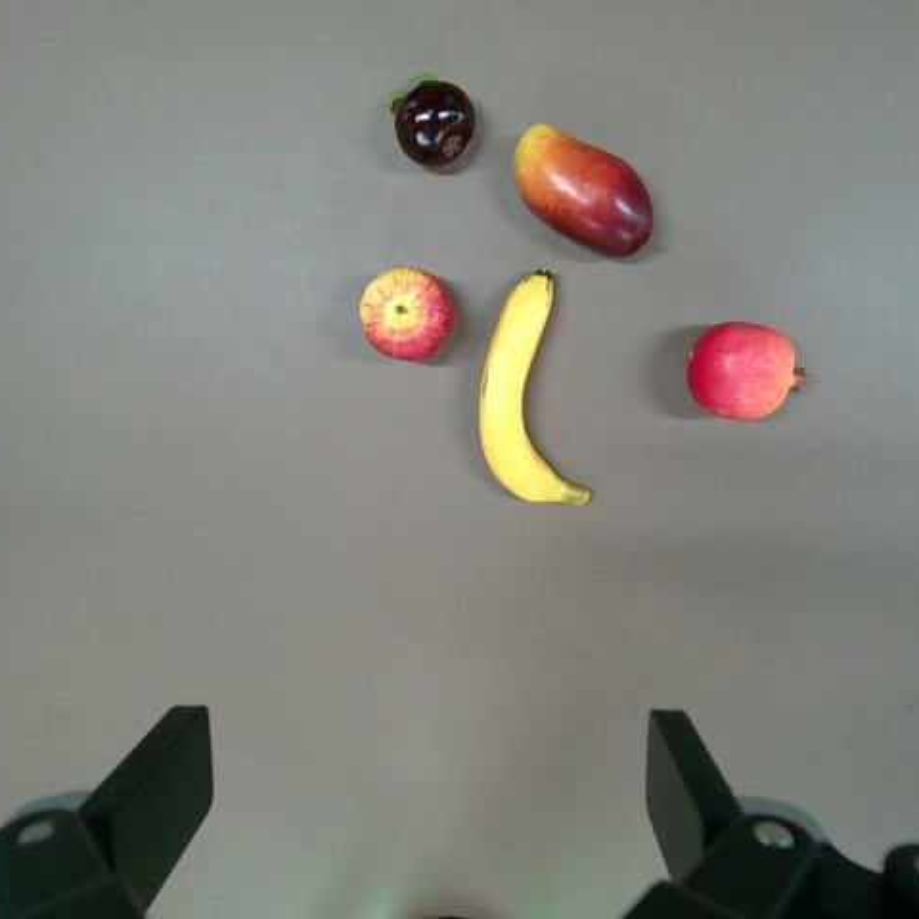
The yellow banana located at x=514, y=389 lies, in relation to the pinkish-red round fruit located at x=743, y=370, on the left side of it in the image.
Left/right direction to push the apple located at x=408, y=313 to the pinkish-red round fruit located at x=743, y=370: right.
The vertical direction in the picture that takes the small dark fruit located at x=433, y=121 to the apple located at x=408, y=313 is down.
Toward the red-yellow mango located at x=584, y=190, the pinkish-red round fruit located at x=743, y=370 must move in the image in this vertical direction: up.
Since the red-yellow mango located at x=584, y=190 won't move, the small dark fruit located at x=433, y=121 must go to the right in the image to meet it.
